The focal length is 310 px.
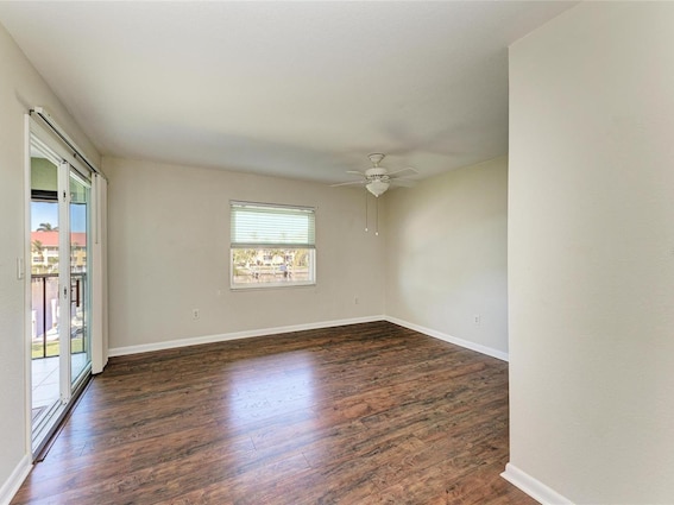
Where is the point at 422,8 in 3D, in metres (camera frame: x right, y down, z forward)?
(0.41, -1.16, 1.47)

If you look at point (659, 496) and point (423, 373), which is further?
point (423, 373)

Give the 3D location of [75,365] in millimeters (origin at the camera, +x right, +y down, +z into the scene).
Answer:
(-2533, 1092, 2932)

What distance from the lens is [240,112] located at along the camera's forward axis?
2.57m

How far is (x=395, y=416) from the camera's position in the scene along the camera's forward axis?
2.49 metres

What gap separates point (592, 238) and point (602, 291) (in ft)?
0.81

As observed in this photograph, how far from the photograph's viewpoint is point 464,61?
74.8 inches

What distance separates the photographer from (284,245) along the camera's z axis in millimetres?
4984

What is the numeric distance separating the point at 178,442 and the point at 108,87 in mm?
2557

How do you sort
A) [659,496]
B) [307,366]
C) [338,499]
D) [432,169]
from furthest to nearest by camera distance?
[432,169] > [307,366] > [338,499] > [659,496]

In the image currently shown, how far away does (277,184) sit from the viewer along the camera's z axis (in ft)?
15.9

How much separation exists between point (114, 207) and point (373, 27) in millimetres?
3838

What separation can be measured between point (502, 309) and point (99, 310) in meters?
4.70

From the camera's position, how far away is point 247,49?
1748 mm

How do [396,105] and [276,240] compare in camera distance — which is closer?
[396,105]

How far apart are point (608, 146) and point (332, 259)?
4240mm

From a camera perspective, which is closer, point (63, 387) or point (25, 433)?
point (25, 433)

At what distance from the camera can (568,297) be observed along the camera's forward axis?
153cm

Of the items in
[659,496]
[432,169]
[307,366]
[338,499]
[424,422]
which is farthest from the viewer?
[432,169]

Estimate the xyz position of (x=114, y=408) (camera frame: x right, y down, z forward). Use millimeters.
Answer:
(-1890, 1322, 2578)

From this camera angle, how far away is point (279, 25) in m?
1.56

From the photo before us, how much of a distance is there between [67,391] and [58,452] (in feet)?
2.37

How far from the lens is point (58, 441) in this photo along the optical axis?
2.10 metres
